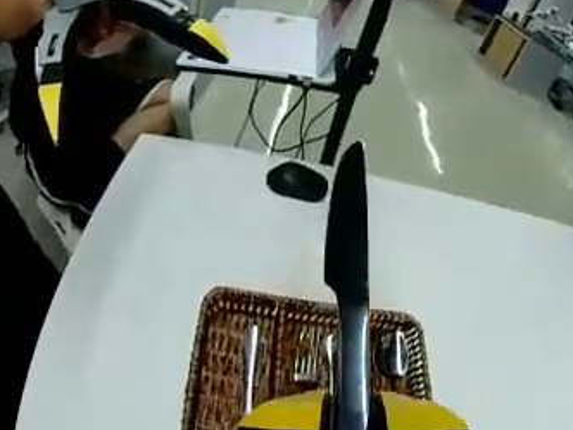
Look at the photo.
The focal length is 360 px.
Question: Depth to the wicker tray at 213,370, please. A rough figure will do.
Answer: 373 millimeters

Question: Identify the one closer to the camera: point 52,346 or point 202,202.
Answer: point 52,346

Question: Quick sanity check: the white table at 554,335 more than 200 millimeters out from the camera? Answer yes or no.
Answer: yes

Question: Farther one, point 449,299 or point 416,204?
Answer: point 416,204

